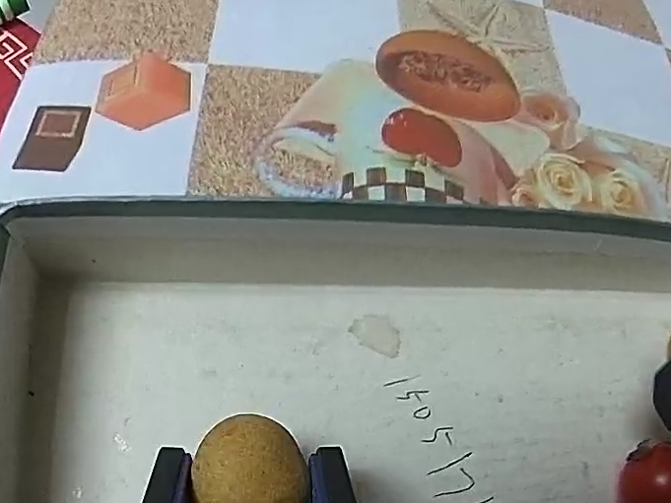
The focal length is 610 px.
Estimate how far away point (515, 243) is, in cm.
14.3
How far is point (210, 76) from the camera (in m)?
0.186
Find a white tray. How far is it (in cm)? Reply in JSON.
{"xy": [363, 268], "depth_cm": 15.1}
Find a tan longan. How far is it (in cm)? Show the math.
Position in the image: (247, 489)
Endpoints: (192, 480), (308, 480)
Span in pixels = 308 - 192 = 116 px
True span ≈ 2.2 cm
Distance = focal length × true span / span in pixels = 610 × 2.2 / 116 = 11.6 cm
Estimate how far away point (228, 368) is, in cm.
14.8
